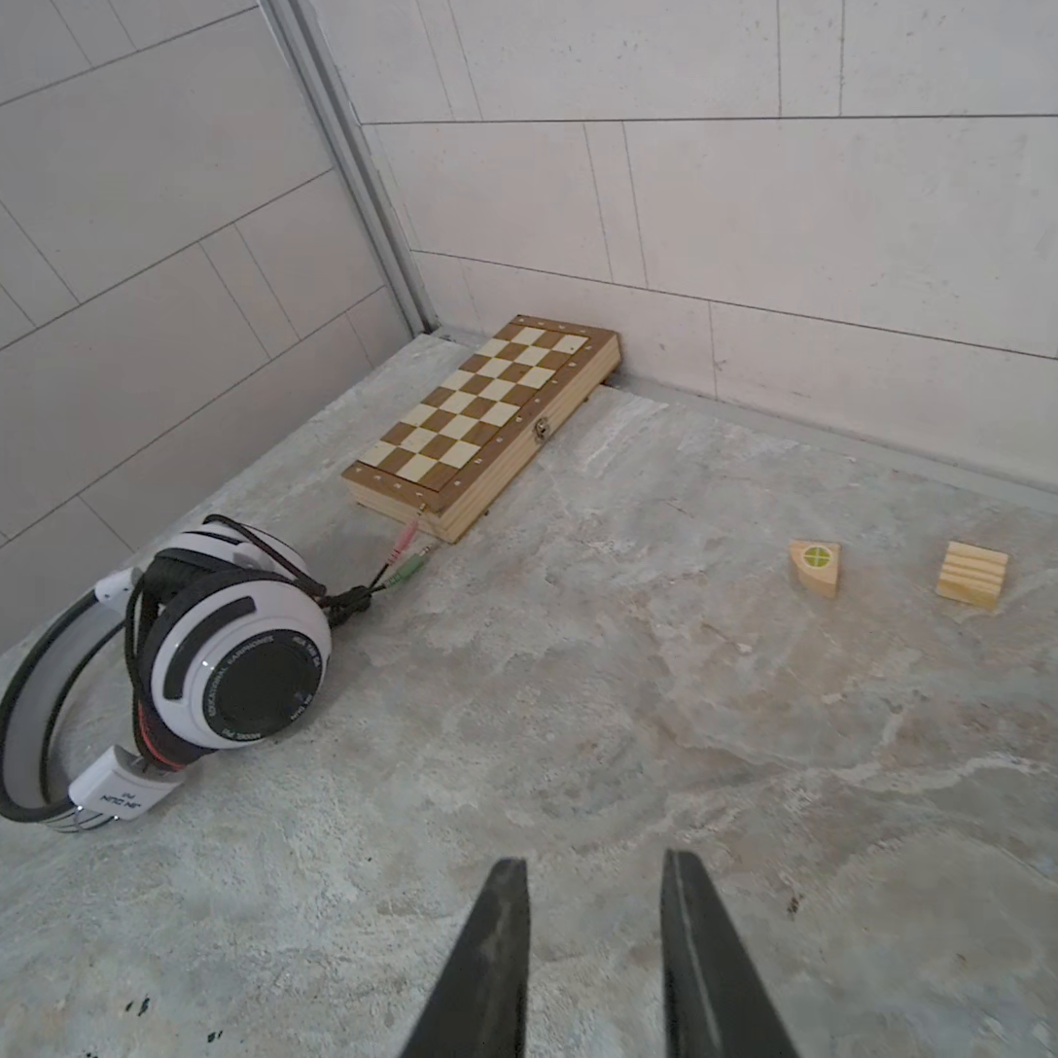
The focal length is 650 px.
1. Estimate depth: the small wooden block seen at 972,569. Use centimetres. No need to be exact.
Approximately 37 cm.
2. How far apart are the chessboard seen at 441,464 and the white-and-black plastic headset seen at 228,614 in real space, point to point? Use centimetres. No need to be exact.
Approximately 19 cm.
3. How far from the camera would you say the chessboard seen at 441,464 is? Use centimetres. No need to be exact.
Approximately 52 cm.
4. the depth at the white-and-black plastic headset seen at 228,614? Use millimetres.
Approximately 366 mm.
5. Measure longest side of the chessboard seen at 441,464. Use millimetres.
Approximately 240 mm.
